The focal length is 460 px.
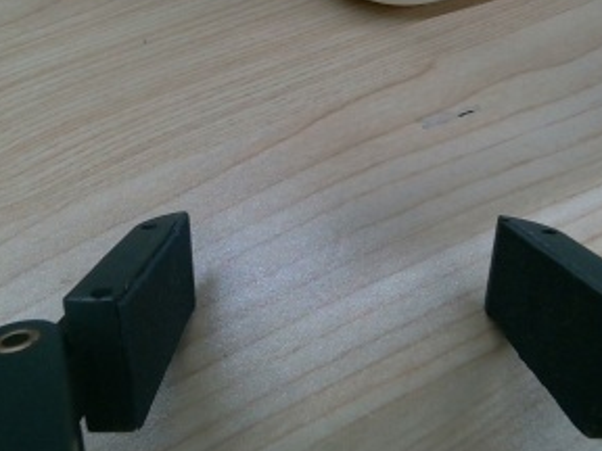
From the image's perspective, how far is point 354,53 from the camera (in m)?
0.146

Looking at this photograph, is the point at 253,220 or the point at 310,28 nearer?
the point at 253,220

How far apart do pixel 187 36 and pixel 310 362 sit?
0.112 m

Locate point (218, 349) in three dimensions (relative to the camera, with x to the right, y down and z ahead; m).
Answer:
(-0.019, 0.028, 0.102)

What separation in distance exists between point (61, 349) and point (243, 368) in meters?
0.046

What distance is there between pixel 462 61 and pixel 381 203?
0.202ft

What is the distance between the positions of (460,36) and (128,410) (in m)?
0.146

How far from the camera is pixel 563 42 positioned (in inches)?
5.90

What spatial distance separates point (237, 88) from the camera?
138 millimetres

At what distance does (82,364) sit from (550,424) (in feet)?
0.299

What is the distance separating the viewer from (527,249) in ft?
0.254

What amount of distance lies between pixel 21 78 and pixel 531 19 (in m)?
0.169

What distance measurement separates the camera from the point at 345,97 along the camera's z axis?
0.137 m

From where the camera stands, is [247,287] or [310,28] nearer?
[247,287]

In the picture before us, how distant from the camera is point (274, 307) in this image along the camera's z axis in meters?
0.106

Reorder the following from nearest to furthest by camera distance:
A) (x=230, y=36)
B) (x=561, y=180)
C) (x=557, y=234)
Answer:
(x=557, y=234) < (x=561, y=180) < (x=230, y=36)

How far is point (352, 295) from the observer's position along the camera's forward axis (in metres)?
0.108

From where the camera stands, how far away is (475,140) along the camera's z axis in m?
0.130

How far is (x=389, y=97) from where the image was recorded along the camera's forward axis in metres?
0.138

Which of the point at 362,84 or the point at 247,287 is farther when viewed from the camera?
the point at 362,84

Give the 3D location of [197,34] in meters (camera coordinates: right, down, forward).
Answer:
(-0.035, -0.064, 0.150)

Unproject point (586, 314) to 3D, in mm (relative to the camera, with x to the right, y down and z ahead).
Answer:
(40, 13, 64)

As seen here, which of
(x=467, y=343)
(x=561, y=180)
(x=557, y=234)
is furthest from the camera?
(x=561, y=180)
